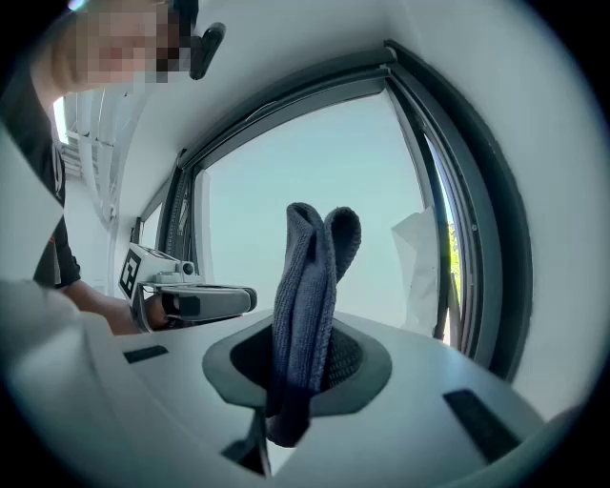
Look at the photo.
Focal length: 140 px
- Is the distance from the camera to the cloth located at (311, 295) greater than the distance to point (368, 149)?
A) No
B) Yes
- A) No
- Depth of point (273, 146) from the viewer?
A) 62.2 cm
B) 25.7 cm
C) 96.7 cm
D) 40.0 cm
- D) 40.0 cm
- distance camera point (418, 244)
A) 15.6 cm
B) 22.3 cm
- B) 22.3 cm
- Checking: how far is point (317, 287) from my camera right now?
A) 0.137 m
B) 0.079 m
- B) 0.079 m
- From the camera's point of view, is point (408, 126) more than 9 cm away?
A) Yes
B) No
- A) Yes
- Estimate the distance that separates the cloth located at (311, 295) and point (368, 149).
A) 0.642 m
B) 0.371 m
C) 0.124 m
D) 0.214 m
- B) 0.371 m
